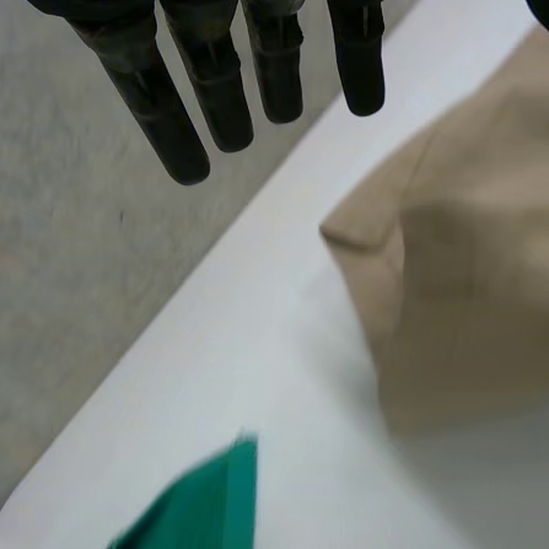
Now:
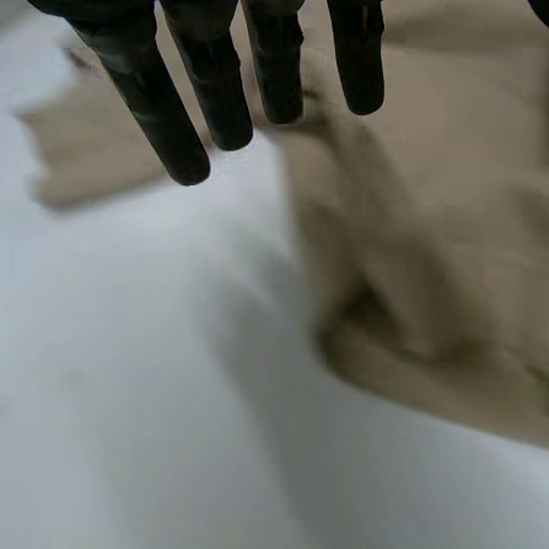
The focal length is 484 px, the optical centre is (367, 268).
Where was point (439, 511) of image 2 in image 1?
out of view
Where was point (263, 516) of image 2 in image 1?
out of view
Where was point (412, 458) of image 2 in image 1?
out of view
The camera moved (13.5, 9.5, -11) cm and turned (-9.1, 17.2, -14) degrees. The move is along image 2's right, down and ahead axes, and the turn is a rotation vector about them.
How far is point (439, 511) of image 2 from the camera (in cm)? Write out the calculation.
Same point in image 1: out of view, so can't triangulate
Estimated depth ≈ 17.9 cm
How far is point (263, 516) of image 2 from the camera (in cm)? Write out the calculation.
Same point in image 1: out of view, so can't triangulate
Estimated depth ≈ 18.7 cm
